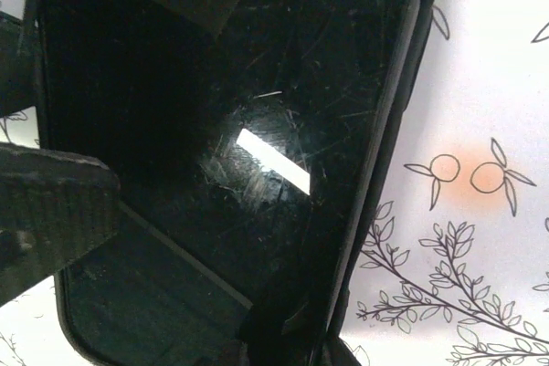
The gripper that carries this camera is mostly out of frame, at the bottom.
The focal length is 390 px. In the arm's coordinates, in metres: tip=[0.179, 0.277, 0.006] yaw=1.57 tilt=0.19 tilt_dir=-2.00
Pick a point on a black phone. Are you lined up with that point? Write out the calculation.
Black phone: pixel (228, 98)
Going straight down, the gripper lands at: (292, 355)
Error right in the image ≈ -0.011 m
Error up in the image ≈ 0.061 m
Image right, in the arm's axes = (cos(yaw), sin(yaw)) = (cos(1.57), sin(1.57)) = (0.001, 1.000)
Image up, in the arm's axes = (-sin(yaw), cos(yaw)) = (-1.000, 0.001)
Move = error right × image right + error up × image up = -0.011 × (0.001, 1.000) + 0.061 × (-1.000, 0.001) = (-0.061, -0.011) m
Goal = tip + move = (0.179, 0.277) + (-0.061, -0.011) = (0.118, 0.266) m
Distance to move = √((-0.061)² + (-0.011)²) = 0.062 m
Lined up (within 0.02 m)? 0.062 ≥ 0.02, so no
